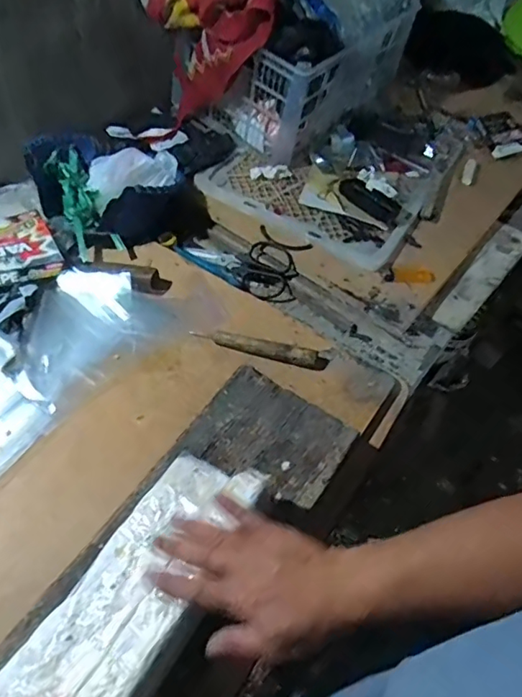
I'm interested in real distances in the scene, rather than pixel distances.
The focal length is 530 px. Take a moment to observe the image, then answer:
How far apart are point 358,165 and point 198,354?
499mm

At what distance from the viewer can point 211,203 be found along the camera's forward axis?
88.0 cm

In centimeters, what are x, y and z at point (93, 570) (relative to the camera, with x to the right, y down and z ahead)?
(-15.3, 20.2, 48.5)

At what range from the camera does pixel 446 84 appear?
111.4 centimetres

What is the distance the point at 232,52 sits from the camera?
83.5cm

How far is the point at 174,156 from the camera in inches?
34.72

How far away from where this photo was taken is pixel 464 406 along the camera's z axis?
1.719m

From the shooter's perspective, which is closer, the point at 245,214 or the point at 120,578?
the point at 120,578

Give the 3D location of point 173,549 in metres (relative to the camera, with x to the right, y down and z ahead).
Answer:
(-0.077, 0.177, 0.469)

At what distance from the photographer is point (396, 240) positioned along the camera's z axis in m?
0.878

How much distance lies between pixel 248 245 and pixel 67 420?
0.392 meters

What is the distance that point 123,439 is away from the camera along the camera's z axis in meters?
0.635

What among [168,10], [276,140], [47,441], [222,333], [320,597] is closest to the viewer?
[320,597]

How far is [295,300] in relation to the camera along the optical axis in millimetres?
833

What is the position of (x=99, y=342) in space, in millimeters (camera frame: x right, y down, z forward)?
(-219, -8, 721)

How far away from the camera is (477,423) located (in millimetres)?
1677

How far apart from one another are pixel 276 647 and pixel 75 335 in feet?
1.538

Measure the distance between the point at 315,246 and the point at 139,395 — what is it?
0.369 metres

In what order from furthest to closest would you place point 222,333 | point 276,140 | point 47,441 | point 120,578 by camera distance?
point 276,140 > point 222,333 > point 47,441 > point 120,578

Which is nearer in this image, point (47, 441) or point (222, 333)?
point (47, 441)

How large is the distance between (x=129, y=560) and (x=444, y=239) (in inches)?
28.61

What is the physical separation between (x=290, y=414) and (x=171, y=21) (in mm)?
640

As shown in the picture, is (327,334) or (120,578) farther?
(327,334)
